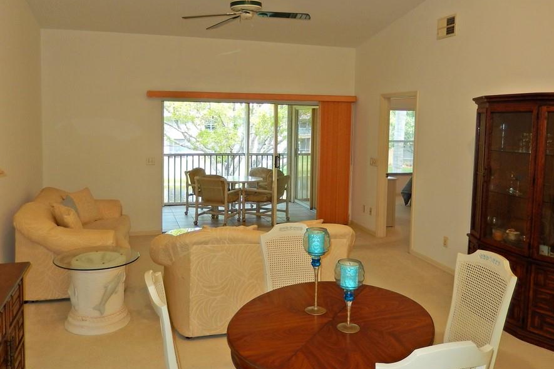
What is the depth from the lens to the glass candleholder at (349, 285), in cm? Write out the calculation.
Edges: (349, 258), (349, 333)
Real size parallel to the image plane ≈ 35.4 cm
Size in the image = 333 − 258 = 75 px
Focal length ≈ 460 px
Depth = focal length × real size / size in the image = 460 × 35.4 / 75 = 217.1 cm
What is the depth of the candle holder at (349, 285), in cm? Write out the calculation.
Edges: (349, 258), (349, 333)
Real size parallel to the image plane ≈ 35.2 cm
Size in the image = 333 − 258 = 75 px
Depth = focal length × real size / size in the image = 460 × 35.2 / 75 = 215.9 cm
